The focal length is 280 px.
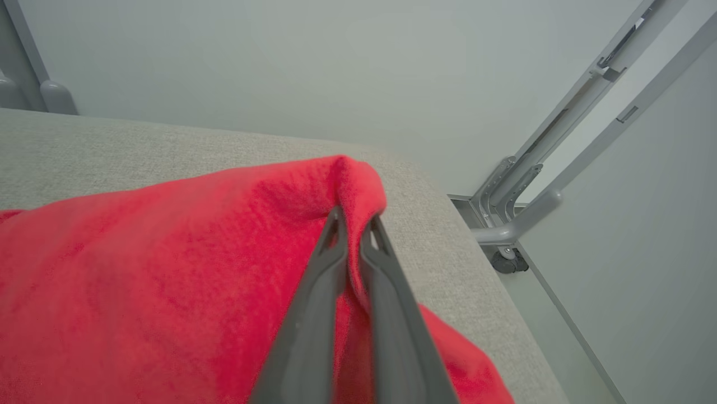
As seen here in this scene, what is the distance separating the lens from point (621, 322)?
18.64 inches

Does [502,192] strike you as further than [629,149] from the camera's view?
Yes

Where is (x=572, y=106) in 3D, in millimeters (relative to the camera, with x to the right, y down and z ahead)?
(472, -203, 588)

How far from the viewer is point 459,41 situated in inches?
18.67

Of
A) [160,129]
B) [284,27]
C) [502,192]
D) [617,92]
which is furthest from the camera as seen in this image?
[502,192]

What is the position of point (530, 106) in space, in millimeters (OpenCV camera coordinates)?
(376, -201, 588)

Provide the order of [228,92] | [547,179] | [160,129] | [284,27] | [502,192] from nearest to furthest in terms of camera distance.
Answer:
[160,129]
[284,27]
[228,92]
[547,179]
[502,192]

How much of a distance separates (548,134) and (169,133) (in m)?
0.740

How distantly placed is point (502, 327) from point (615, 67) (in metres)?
0.630

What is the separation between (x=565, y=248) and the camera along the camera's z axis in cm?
58.4

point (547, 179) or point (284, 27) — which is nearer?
point (284, 27)

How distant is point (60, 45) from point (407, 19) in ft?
1.718

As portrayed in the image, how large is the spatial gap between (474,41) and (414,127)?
0.611 feet

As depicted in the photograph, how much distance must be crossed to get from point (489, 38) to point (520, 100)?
165mm

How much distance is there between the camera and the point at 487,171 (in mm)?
724

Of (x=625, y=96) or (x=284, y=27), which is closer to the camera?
(x=284, y=27)

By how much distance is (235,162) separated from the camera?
241 millimetres

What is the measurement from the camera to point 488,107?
1.899 ft

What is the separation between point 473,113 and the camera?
584 millimetres

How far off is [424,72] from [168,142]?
43.5 centimetres

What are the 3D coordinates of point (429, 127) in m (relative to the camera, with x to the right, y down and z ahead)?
(0.159, -0.156, 0.594)

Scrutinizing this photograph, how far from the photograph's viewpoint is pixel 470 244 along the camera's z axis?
26.4 cm

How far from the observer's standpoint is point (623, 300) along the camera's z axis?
473 mm
